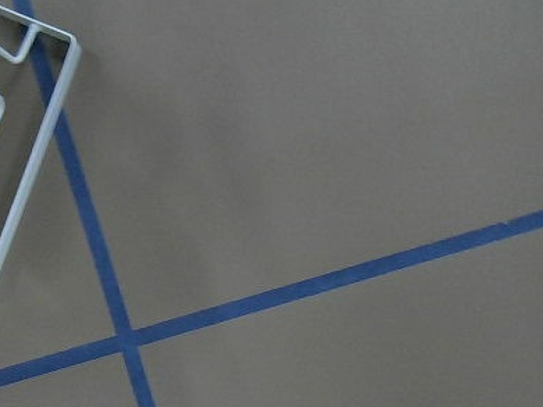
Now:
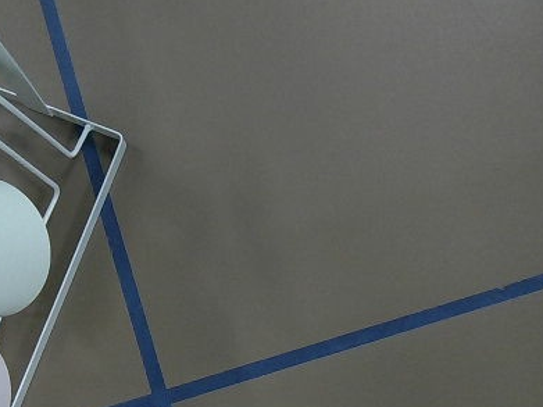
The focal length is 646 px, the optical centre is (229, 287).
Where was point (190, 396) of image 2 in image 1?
[159, 339]
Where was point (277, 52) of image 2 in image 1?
out of view
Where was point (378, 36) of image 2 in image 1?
out of view
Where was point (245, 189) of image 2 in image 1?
[221, 104]
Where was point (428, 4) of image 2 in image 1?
out of view
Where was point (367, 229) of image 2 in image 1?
[359, 153]
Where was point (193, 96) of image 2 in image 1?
out of view
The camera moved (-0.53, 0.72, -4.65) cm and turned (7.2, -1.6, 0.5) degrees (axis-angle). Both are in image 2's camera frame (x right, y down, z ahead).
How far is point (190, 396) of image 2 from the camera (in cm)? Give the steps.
Match in image 1: (159, 339)
Lens distortion: small
With the camera's turn undone = (159, 339) rotated by (-7.2, 1.6, -0.5) degrees = (177, 422)
Parallax in y = 422 - 396 = 26 px
Pixels from centre = 422 - 287 = 135 px
Depth = (focal length × move down - pixels from centre × move ahead) / parallax = (646 × 0.72 - 135 × (-4.65)) / 26 = (465.12 - (-627.75)) / 26 = 1092.87 / 26 = 42.0 cm
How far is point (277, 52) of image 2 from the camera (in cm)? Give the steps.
Match in image 1: out of view, so can't triangulate
Estimated depth ≈ 44.8 cm
